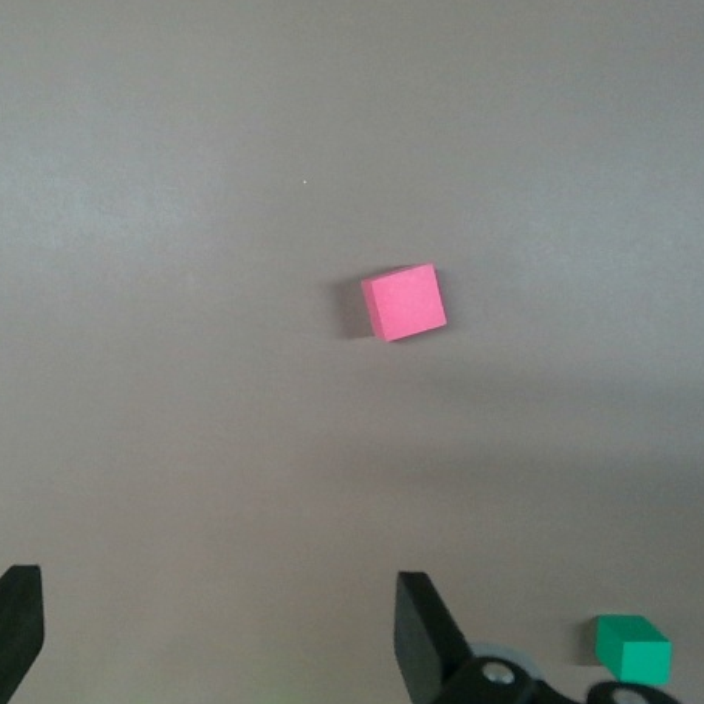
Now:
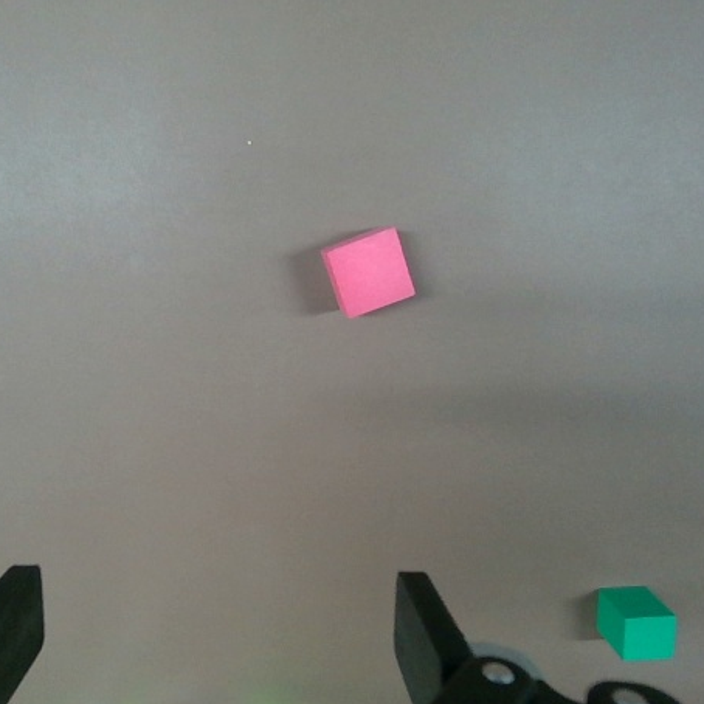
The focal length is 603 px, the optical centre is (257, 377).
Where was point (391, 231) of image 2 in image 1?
[428, 267]
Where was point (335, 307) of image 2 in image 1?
[371, 333]
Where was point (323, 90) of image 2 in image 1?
[373, 142]
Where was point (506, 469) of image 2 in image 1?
[517, 493]
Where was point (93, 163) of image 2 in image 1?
[164, 189]
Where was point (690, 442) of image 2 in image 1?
[686, 480]
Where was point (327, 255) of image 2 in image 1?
[370, 284]
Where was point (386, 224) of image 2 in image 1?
[423, 261]
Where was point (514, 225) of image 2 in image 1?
[534, 271]
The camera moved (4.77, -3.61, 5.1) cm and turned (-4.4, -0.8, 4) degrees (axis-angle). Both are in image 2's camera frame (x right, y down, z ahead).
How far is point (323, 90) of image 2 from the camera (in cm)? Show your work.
In image 1: (373, 142)
Lens distortion: small
With the camera's turn undone = (373, 142) rotated by (4.4, 0.8, -4) degrees = (367, 78)
Shift in x = 367 − 323 = 44 px
Pixels from centre = 367 − 257 = 110 px
Depth = (focal length × move right − pixels from centre × move ahead) ÷ shift = (603 × 4.77 − 110 × 5.1) ÷ 44 = (2876.31 − 561) ÷ 44 = 2315.31 ÷ 44 = 52.6 cm
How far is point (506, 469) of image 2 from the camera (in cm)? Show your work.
In image 1: (517, 493)
Lens distortion: small
With the camera's turn undone = (517, 493) rotated by (4.4, 0.8, -4) degrees = (530, 428)
Shift in y = 428 − 469 = -41 px
Pixels from centre = 428 − 377 = 51 px
Depth = (focal length × move down − pixels from centre × move ahead) ÷ shift = (603 × (-3.61) − 51 × 5.1) ÷ (-41) = (-2176.83 − 260.1) ÷ (-41) = -2436.93 ÷ (-41) = 59.4 cm
